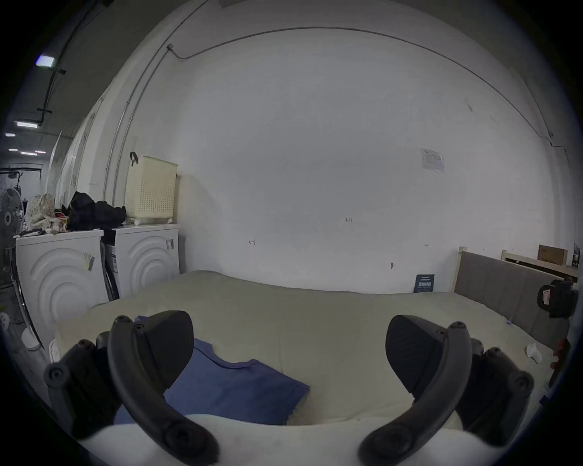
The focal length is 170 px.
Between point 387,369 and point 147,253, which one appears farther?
point 147,253

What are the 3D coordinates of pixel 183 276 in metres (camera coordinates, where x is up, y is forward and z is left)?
(-0.298, 1.022, 0.751)

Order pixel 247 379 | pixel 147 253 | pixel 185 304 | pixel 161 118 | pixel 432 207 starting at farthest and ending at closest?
1. pixel 161 118
2. pixel 432 207
3. pixel 147 253
4. pixel 185 304
5. pixel 247 379

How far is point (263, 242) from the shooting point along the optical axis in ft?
3.899

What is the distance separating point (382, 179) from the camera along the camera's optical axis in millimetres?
1033

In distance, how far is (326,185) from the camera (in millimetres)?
1098

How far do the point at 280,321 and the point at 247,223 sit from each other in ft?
2.433

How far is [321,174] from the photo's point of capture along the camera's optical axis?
110.0 cm

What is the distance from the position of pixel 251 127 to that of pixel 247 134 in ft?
0.205

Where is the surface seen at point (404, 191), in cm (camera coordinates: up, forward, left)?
(29.6, 101.1, -78.4)

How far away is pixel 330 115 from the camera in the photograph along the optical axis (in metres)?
1.054

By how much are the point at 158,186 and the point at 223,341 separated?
120.8cm

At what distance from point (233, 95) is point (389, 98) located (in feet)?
4.391

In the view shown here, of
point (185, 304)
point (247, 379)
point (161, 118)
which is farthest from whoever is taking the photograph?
point (161, 118)

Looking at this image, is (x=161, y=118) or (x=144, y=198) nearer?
(x=144, y=198)

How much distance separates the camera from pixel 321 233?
3.674 ft

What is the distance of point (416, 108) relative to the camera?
36.16 inches

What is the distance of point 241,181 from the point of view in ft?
3.914

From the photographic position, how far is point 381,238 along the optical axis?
3.471 ft

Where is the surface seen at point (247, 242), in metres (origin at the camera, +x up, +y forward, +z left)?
(-0.061, 1.208, 0.317)

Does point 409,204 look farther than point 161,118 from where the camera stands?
No

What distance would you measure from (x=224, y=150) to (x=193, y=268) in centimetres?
102.3

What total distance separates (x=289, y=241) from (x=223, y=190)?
2.097 feet
